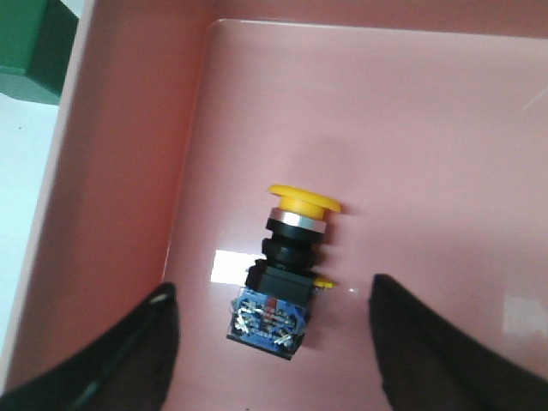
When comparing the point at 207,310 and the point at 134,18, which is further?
the point at 207,310

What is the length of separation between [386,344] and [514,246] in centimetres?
14.5

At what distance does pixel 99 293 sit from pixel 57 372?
115mm

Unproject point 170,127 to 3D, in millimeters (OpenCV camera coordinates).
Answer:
(-55, -41, 222)

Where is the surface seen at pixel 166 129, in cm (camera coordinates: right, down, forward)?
(-5.6, -4.0, 22.0)

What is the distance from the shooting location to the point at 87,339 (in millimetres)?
178

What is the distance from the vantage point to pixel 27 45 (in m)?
0.218

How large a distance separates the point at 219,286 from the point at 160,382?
13.1 centimetres

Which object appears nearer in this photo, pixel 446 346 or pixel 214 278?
pixel 446 346

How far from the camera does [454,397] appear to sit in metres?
0.070

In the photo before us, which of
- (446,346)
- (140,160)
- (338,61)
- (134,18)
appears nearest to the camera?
(446,346)

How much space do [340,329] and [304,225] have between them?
0.201 ft

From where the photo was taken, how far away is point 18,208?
258 mm

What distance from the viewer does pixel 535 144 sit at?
22.2 cm

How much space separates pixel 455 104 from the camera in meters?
0.230

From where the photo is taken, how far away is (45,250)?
147mm

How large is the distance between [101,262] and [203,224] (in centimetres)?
6.7

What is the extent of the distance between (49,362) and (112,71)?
0.113m

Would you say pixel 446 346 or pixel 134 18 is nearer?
pixel 446 346

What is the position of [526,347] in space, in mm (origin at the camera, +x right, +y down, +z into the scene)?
(122, 68, 208)

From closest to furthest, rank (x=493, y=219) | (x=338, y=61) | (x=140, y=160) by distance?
(x=140, y=160)
(x=493, y=219)
(x=338, y=61)

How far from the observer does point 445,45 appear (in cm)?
23.5

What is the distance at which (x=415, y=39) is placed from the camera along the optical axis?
0.238 m
